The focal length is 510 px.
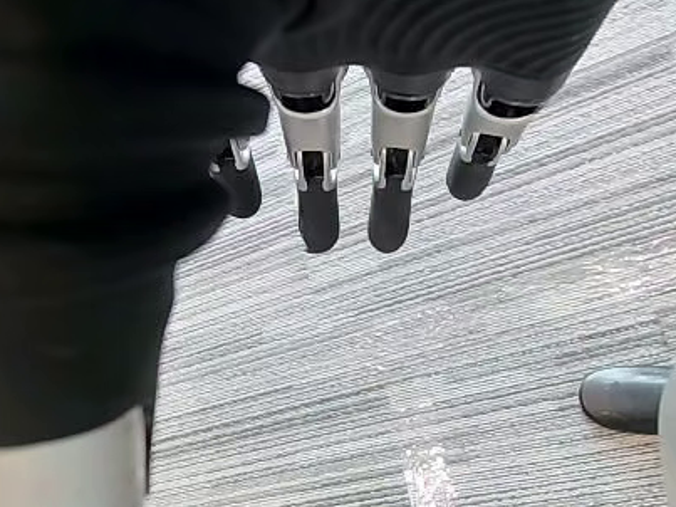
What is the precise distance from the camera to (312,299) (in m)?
0.658

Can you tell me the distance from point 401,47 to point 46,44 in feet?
0.138

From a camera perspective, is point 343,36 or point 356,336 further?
point 356,336

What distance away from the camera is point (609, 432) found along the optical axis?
0.492m

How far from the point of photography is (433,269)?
0.595 m

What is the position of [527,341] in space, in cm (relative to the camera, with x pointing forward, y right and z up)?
(53.7, 20.4, -9.5)

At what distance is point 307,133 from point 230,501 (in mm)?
655

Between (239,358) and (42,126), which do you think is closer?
(42,126)

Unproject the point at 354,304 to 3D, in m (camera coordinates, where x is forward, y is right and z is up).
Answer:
(0.631, 0.021, -0.064)

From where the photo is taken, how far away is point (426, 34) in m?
0.064

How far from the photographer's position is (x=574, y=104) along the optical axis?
0.562 meters

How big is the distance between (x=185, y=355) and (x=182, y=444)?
12.2 cm

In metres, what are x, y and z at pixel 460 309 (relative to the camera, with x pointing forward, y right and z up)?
(0.573, 0.140, -0.064)

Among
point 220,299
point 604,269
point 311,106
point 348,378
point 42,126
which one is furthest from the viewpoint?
point 220,299

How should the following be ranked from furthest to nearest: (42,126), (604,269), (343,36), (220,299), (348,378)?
(220,299) → (348,378) → (604,269) → (343,36) → (42,126)

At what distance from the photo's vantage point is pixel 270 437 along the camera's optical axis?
25.62 inches

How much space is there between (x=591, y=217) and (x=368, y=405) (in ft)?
1.077

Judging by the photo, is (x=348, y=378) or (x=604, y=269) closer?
(x=604, y=269)

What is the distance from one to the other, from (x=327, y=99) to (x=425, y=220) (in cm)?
51.3

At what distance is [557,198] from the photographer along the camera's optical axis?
0.550 meters

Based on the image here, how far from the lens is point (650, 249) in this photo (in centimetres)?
50.5

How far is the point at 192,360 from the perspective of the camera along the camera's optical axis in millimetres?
728

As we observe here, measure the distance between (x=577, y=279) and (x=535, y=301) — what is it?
0.048 metres
